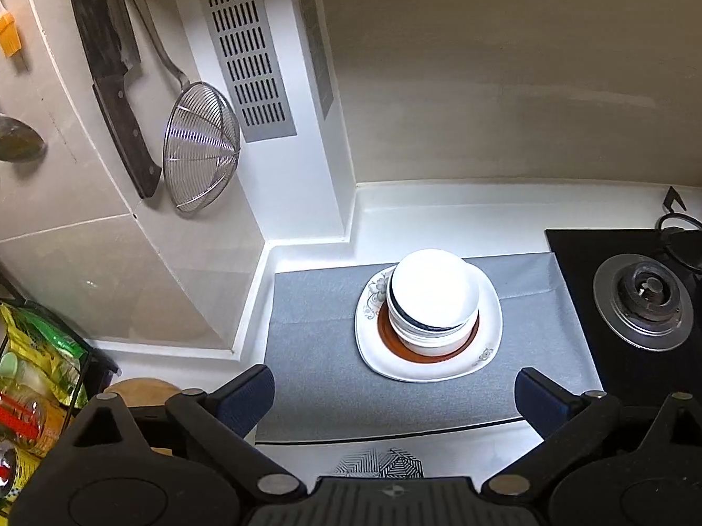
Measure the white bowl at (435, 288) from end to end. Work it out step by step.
True size ≈ 11.6 cm
Endpoints: (424, 249), (445, 331)
Apparent size = √((445 − 424)² + (331 − 249)²) = 85 px
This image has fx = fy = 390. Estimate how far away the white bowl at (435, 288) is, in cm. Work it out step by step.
Distance from the camera = focal length × true size / apparent size = 390 × 11.6 / 85 = 53.2 cm
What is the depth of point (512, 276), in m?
0.649
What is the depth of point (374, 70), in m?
0.571
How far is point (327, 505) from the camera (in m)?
0.056
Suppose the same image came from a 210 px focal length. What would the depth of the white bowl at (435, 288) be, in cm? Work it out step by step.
Distance from the camera = focal length × true size / apparent size = 210 × 11.6 / 85 = 28.7 cm
